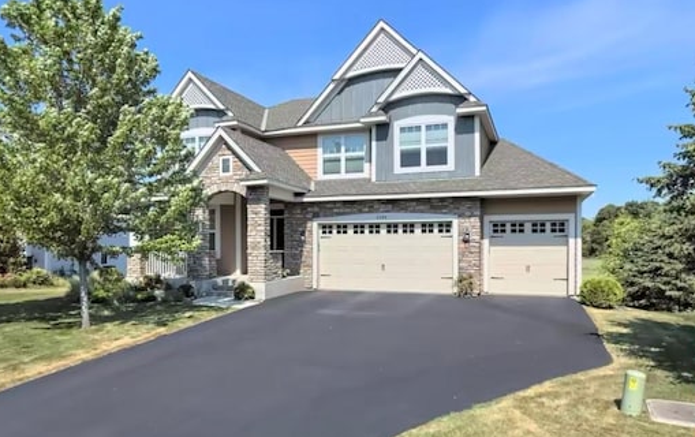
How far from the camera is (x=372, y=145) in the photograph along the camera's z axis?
707 inches

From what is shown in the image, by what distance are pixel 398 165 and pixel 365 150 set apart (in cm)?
158

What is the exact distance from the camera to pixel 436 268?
1664 centimetres

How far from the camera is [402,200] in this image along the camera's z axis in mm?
16764

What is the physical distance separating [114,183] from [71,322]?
4.39m

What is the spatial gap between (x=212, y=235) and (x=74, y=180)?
9.02m

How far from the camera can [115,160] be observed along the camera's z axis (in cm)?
1066

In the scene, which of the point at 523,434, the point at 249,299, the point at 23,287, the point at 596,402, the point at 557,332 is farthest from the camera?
the point at 23,287

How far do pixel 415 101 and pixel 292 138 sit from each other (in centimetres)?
546

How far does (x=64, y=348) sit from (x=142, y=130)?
17.3 feet

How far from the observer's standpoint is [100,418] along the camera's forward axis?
5584 millimetres

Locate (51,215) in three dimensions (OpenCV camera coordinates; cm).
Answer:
(-640, -8, 961)

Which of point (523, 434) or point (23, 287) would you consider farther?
point (23, 287)

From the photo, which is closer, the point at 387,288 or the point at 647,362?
the point at 647,362

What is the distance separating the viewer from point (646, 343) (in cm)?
973

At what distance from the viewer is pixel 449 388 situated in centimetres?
683

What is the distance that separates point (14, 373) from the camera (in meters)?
7.32

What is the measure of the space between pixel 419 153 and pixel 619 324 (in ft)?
28.3

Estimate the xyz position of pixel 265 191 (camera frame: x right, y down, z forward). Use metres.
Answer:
(-2.79, -0.90, 15.36)

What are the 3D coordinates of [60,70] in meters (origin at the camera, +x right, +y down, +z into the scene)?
(-6.75, -3.49, 10.54)

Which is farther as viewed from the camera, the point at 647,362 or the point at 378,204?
the point at 378,204

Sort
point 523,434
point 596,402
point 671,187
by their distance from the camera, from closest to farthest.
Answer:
point 523,434 < point 596,402 < point 671,187

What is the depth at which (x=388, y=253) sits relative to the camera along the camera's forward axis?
17093 millimetres
